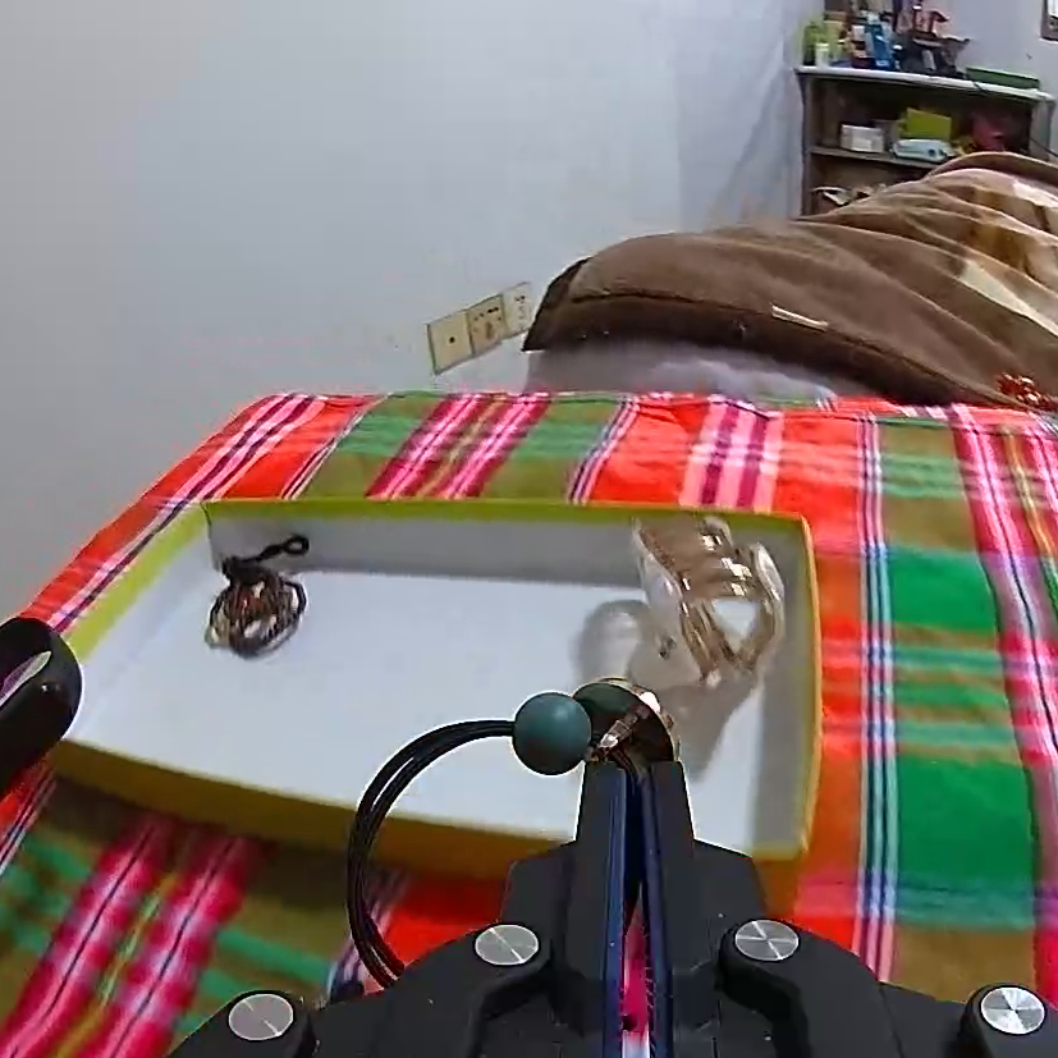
Looking at the picture, what's the actual width of the green bead? Answer in cm. Leave out the unit. If it isn't there, say can't see it.

1.3

